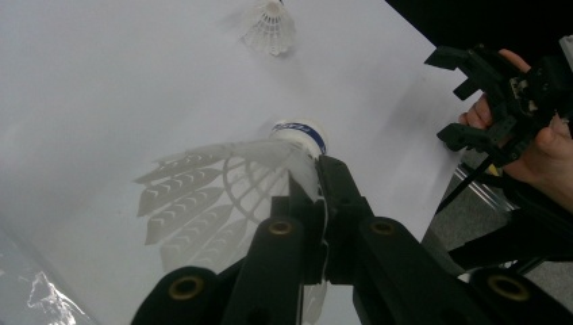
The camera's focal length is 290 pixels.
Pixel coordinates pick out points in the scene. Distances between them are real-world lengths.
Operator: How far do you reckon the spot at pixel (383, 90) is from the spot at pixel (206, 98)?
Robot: roughly 24.2 centimeters
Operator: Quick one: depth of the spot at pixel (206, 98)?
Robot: roughly 30.9 centimeters
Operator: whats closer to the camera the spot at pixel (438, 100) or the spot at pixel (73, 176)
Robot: the spot at pixel (73, 176)
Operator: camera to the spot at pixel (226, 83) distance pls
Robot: roughly 32.4 centimeters
